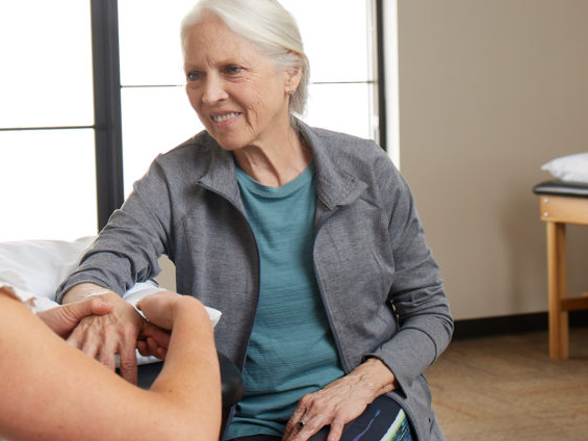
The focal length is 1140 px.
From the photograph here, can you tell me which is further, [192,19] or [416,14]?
[416,14]

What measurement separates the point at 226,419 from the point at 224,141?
1.33 feet

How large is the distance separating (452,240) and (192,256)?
3.07 m

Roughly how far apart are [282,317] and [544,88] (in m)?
3.35

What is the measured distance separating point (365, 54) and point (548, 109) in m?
0.80

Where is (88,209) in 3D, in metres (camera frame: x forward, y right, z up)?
(4.18, -0.76, 0.04)

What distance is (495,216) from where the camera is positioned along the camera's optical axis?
4.68 metres

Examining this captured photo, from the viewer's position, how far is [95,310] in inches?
46.4

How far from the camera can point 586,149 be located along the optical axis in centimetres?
482

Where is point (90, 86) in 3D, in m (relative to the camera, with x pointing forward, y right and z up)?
(4.13, -0.75, 0.49)

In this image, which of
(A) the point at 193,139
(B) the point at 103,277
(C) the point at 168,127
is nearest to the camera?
(B) the point at 103,277

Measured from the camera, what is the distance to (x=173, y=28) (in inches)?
170

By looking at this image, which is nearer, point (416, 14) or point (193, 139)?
point (193, 139)

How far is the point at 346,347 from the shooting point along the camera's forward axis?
5.29 ft

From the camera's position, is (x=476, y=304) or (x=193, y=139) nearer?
(x=193, y=139)

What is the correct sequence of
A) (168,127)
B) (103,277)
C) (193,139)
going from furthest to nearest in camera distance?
(168,127) > (193,139) > (103,277)

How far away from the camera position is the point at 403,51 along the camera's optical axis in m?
4.45

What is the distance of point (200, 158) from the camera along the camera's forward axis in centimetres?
171

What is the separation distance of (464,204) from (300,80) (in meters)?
2.94

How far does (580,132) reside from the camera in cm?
481

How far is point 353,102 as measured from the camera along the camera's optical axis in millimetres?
4561

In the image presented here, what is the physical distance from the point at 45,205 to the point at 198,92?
254cm

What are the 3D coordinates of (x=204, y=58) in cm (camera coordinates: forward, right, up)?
(167, -13, 24)
